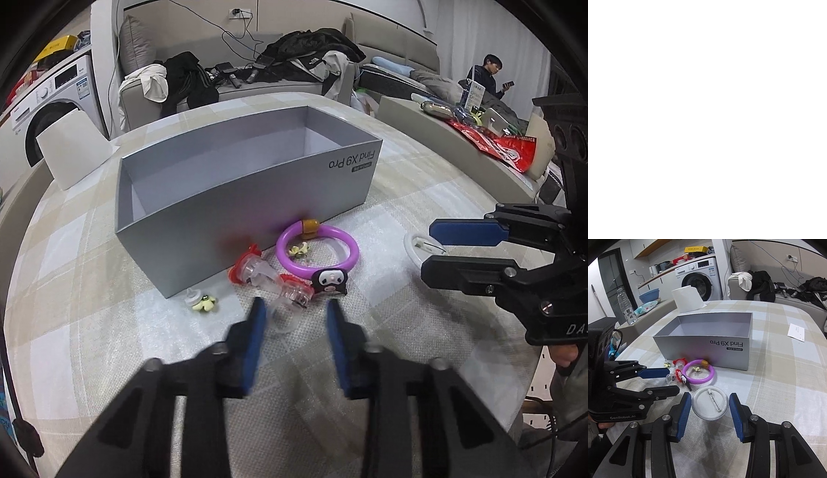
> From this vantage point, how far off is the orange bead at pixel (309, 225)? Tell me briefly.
Around 15.2 cm.
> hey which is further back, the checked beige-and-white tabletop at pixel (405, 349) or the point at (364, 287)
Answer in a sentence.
It would be the point at (364, 287).
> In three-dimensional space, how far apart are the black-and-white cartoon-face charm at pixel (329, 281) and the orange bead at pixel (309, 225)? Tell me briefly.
Roughly 4.5 cm in a straight line.
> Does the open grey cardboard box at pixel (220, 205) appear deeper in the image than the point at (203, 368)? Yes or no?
yes
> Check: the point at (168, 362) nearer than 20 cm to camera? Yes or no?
yes
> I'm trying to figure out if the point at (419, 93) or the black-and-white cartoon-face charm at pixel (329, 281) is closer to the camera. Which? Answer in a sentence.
That would be the black-and-white cartoon-face charm at pixel (329, 281).
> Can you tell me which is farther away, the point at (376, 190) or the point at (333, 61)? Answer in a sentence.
The farther one is the point at (333, 61).
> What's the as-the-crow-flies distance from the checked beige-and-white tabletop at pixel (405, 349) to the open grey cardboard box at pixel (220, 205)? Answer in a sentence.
It comes to 13.1 cm.
